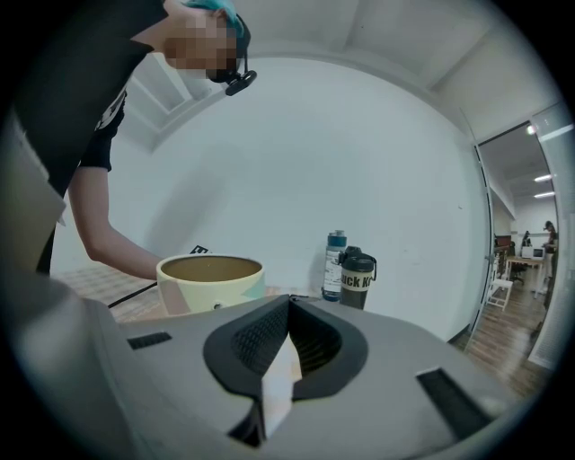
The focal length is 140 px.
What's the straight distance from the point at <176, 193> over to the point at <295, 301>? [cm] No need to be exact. ~80 cm
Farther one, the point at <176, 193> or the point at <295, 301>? The point at <176, 193>
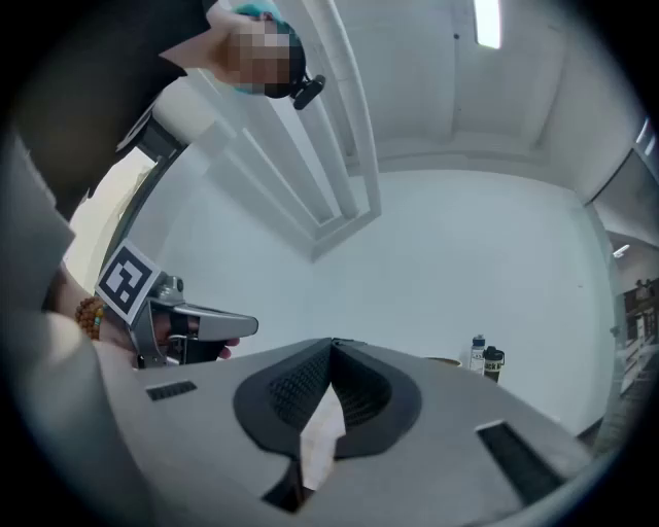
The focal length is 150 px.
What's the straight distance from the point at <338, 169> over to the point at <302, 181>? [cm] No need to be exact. ~29 cm
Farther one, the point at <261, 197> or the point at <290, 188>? The point at <290, 188>
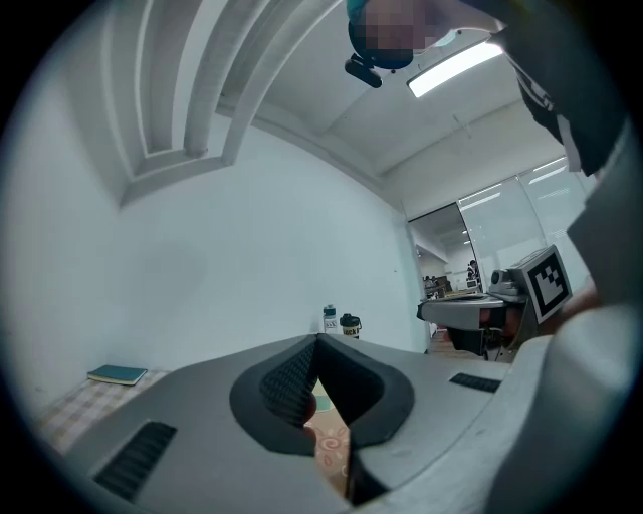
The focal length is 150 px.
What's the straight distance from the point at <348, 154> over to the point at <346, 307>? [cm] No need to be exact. ~235 cm
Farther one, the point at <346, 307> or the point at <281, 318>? The point at <346, 307>
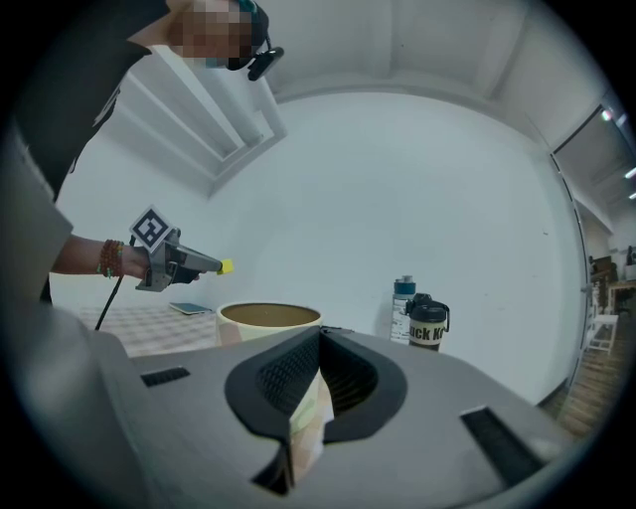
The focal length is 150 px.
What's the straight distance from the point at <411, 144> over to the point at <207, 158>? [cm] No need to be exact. ~134 cm
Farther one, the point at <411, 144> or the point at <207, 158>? The point at <207, 158>
